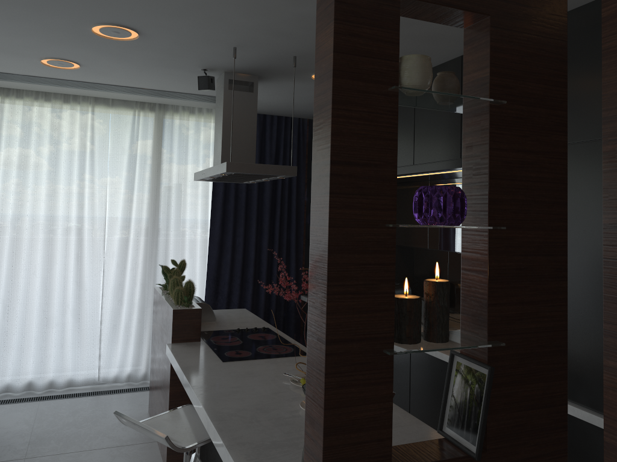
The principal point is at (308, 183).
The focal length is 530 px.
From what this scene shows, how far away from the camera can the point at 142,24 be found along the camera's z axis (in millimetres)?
2844

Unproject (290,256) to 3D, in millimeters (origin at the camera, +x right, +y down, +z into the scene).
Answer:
(-186, 740, 5387)

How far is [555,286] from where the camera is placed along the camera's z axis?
144 centimetres

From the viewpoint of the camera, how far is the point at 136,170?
4912 mm

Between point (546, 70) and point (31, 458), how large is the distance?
11.9 ft

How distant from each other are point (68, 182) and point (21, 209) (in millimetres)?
432

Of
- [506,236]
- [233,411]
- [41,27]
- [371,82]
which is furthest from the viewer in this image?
[41,27]

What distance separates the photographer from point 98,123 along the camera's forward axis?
4.78 metres

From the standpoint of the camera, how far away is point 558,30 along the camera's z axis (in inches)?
58.7

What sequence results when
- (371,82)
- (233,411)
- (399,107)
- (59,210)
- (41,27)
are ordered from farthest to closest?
1. (59,210)
2. (399,107)
3. (41,27)
4. (233,411)
5. (371,82)

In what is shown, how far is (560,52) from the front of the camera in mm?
1490

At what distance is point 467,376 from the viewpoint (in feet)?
4.57

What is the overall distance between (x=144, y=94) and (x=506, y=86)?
368 centimetres

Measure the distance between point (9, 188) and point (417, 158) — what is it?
11.2 feet

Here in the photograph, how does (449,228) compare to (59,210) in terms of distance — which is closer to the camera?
(449,228)

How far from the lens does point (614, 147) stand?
208 cm

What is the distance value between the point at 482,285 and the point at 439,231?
9.11ft

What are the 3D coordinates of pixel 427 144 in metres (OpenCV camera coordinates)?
(0.78, -0.26, 3.48)

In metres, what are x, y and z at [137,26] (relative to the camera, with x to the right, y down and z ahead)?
(-0.93, -0.85, 2.87)

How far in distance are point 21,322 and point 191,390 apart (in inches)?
110

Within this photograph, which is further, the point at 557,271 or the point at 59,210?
the point at 59,210

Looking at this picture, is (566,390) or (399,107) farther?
(399,107)

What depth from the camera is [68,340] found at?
182 inches
